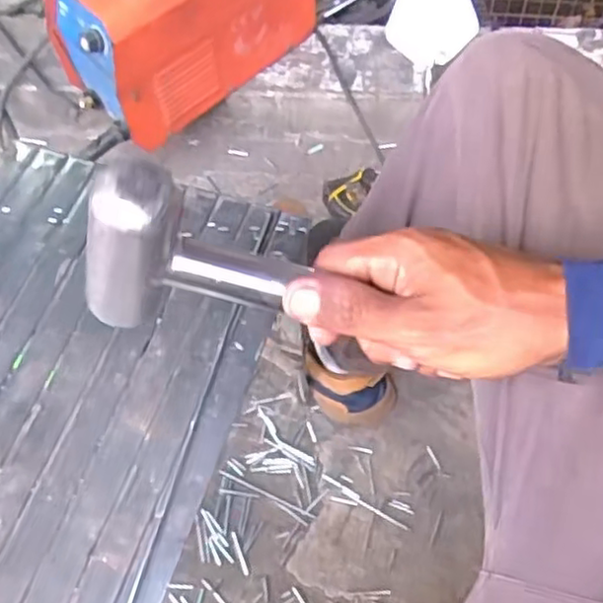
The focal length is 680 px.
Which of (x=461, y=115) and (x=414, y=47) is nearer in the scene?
(x=461, y=115)

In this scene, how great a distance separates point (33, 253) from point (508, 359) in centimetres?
35.4

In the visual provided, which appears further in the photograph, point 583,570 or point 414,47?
point 414,47

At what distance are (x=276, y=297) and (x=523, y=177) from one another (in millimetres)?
193

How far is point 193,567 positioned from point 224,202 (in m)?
0.454

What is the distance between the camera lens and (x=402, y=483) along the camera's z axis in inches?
31.37

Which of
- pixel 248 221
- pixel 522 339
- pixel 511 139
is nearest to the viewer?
pixel 522 339

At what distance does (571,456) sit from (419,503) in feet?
1.461

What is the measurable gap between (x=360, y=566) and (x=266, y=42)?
0.683m

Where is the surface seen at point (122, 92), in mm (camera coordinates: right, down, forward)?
(-212, -249, 803)

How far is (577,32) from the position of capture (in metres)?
0.978

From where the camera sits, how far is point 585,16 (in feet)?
3.491

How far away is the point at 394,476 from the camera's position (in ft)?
2.628

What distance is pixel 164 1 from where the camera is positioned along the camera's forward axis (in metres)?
0.754

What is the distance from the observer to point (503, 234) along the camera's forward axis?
425mm

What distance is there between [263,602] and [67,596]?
0.400 meters

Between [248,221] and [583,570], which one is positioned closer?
[583,570]

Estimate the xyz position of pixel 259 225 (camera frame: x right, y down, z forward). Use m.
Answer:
(-0.031, -0.056, 0.500)

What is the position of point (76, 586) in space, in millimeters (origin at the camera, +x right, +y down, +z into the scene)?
(-129, 163, 392)

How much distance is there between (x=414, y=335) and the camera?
0.301 meters

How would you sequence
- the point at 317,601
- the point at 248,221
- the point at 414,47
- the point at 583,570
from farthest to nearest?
the point at 414,47 > the point at 317,601 > the point at 248,221 > the point at 583,570

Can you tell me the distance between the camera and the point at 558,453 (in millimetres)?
368

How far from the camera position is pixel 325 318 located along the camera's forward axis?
307 mm
